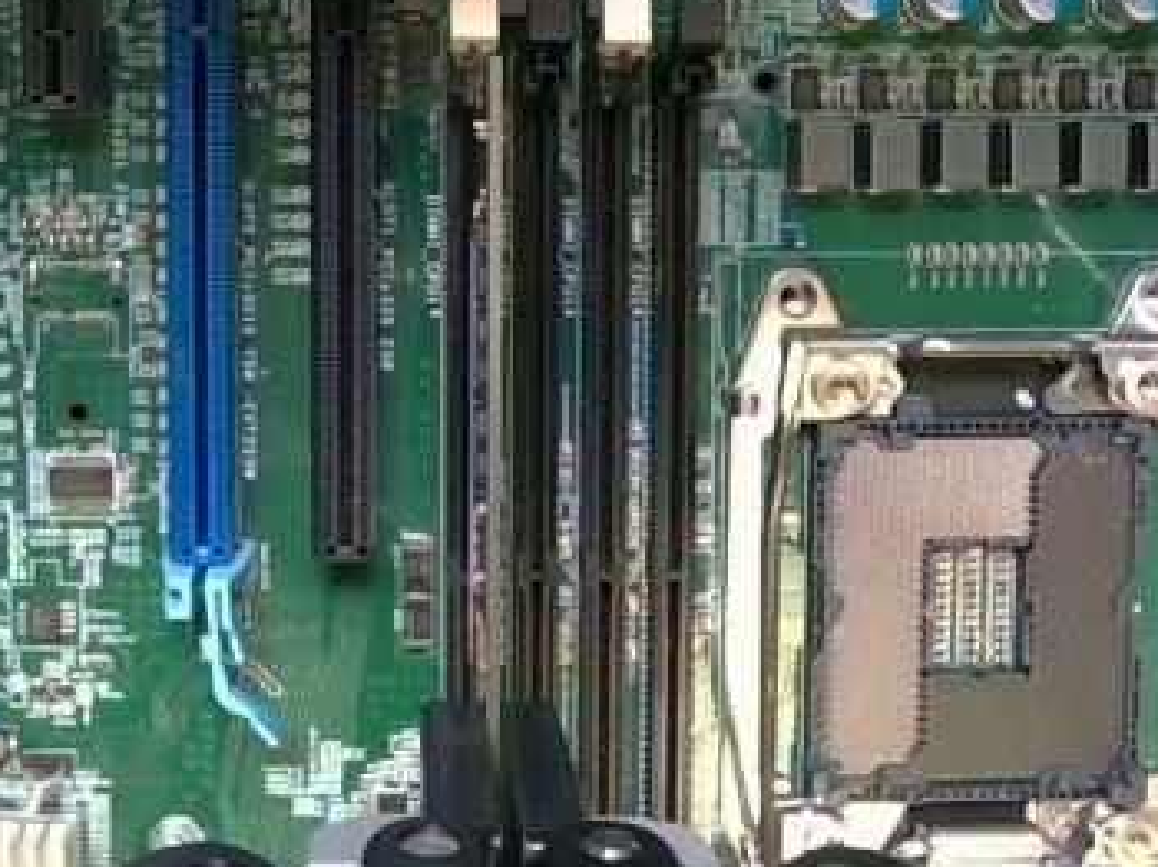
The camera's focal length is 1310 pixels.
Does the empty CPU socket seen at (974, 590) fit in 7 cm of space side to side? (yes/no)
yes

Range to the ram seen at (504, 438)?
~19.4 cm

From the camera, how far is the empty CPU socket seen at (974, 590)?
~19.7 cm

